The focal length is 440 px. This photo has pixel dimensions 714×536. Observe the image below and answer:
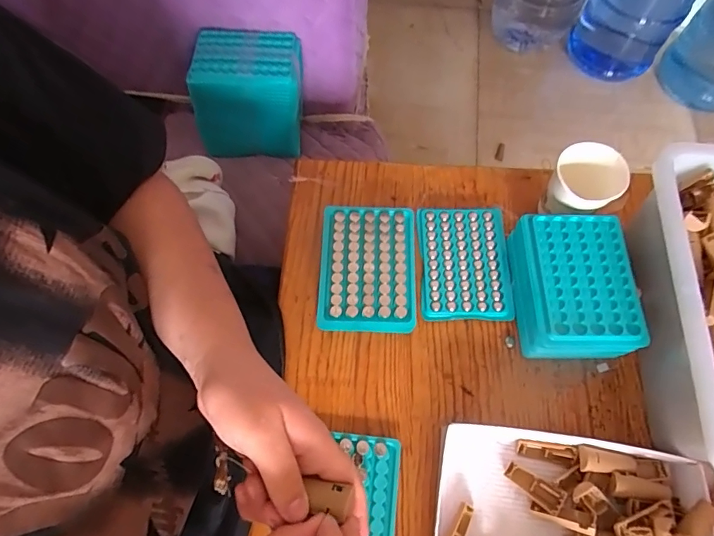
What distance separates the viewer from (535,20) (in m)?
1.23

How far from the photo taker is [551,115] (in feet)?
4.30

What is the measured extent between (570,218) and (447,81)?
109.8 cm

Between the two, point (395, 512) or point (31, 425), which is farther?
point (395, 512)

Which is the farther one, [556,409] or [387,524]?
[556,409]

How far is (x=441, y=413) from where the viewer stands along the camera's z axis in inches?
16.33

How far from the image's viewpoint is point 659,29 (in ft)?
3.69

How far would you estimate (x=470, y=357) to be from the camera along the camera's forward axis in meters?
0.43

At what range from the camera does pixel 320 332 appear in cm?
44.8

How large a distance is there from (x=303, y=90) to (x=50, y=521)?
0.58 metres

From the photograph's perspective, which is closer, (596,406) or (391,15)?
(596,406)

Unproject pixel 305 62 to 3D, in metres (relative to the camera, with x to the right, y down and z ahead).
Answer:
(-0.070, -0.283, 0.613)

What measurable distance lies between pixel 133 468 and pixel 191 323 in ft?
0.32

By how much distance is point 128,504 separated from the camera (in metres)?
0.27

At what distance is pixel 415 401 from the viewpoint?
1.376ft

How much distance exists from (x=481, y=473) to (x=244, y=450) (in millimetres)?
241

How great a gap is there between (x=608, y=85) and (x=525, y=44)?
0.926ft

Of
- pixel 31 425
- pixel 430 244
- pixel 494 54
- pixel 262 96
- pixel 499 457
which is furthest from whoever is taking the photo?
pixel 494 54

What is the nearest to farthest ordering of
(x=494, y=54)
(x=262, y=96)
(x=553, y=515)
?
(x=553, y=515) → (x=262, y=96) → (x=494, y=54)

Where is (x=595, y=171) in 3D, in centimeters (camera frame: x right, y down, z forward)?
(25.2, -10.1, 45.9)

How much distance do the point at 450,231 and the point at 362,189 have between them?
4.44 inches

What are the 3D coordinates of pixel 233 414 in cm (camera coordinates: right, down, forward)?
(-6.9, 8.3, 25.0)

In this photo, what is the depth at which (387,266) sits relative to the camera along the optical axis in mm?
447
